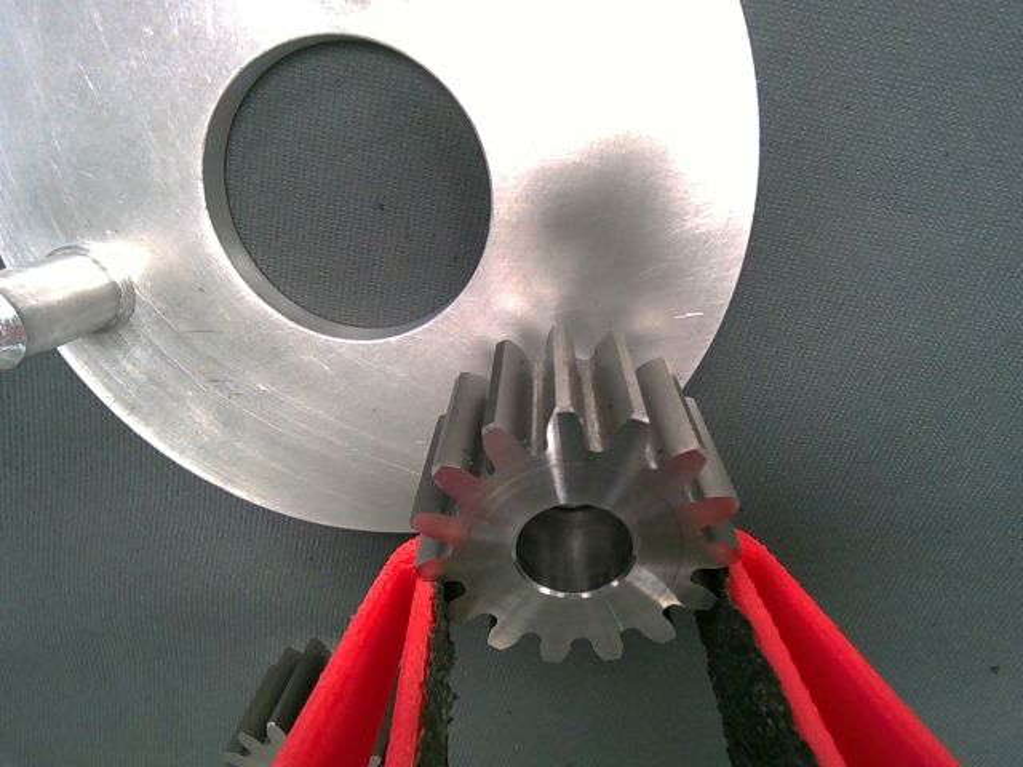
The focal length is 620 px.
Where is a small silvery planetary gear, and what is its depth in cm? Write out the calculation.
Pixel: (577, 502)
Opposite edges: (417, 494), (734, 494)
Apparent span = 734 - 417 = 317 px
Real span ≈ 3.9 cm
Distance from the camera = focal length · real span / apparent span = 620 · 3.9 / 317 = 7.6 cm
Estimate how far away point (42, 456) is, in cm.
13.7
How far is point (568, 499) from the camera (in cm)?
7.5
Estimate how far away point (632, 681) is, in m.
0.150
